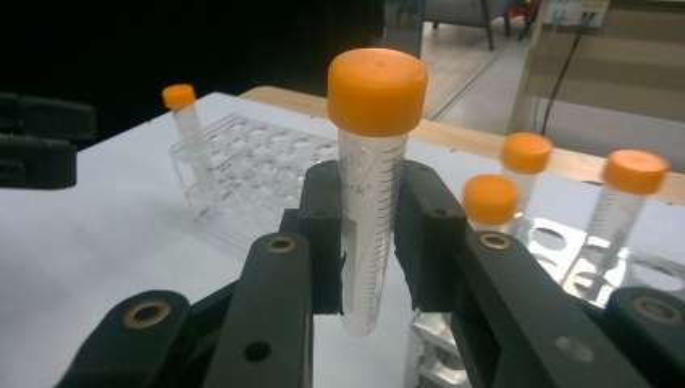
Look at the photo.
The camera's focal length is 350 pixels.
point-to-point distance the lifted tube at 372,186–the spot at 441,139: 16 in.
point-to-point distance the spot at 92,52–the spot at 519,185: 34 in.
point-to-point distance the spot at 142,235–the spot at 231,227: 3 in.
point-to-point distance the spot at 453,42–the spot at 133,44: 123 in.
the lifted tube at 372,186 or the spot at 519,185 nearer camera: The lifted tube at 372,186.
